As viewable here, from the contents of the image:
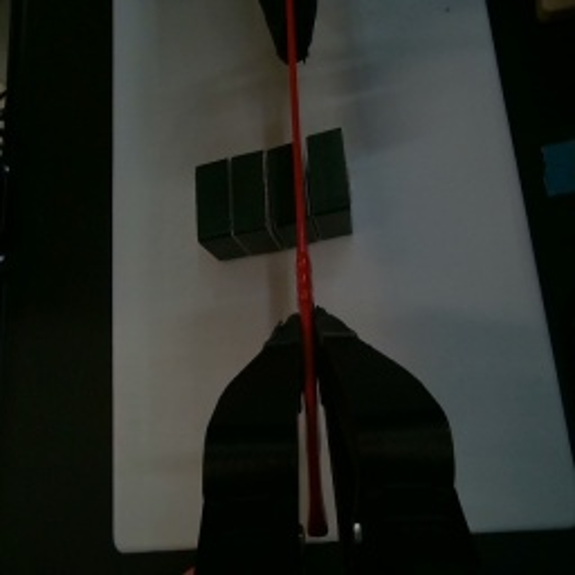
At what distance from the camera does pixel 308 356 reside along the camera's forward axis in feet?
0.38

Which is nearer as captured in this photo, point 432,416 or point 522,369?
point 432,416

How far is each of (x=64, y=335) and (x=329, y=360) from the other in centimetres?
23.9

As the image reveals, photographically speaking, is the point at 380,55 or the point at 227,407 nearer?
the point at 227,407

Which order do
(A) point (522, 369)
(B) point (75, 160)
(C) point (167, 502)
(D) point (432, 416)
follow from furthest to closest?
(B) point (75, 160) > (C) point (167, 502) > (A) point (522, 369) > (D) point (432, 416)

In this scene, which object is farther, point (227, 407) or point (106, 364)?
point (106, 364)

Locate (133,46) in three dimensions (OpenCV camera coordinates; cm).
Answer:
(-12.8, -14.9, 28.6)

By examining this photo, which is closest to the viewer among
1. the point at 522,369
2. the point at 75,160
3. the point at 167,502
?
the point at 522,369

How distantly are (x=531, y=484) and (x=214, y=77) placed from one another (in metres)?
0.28

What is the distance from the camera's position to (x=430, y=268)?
0.692ft

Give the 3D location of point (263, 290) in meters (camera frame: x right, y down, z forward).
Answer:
(-0.017, 0.001, 0.230)

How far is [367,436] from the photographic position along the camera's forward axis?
72 millimetres

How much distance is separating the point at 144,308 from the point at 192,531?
11.4 cm

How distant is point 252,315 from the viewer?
23.0 centimetres

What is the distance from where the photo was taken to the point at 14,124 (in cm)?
30.0

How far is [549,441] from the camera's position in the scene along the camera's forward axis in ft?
0.60

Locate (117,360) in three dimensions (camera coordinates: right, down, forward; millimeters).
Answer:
(-121, 38, 245)

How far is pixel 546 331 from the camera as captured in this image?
192mm

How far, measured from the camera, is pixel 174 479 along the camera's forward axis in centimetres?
22.4

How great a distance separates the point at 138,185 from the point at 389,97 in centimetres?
18.8

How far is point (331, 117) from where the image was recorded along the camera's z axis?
23.9 centimetres

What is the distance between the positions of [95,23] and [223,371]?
25.4cm

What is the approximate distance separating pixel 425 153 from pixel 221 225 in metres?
0.13
